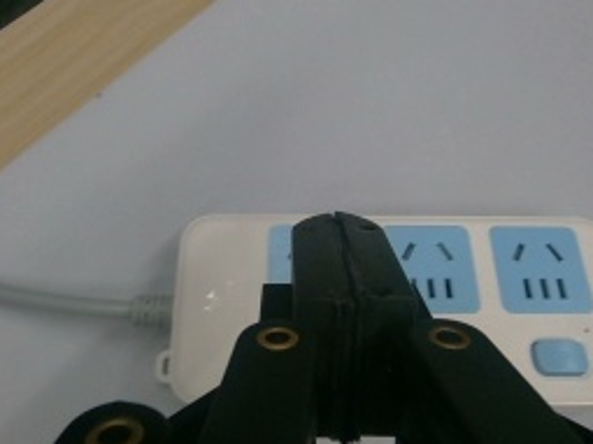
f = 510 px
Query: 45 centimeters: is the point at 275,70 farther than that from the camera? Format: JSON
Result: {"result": false}
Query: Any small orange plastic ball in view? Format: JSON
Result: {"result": false}
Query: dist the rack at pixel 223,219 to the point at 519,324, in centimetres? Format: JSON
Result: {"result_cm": null}
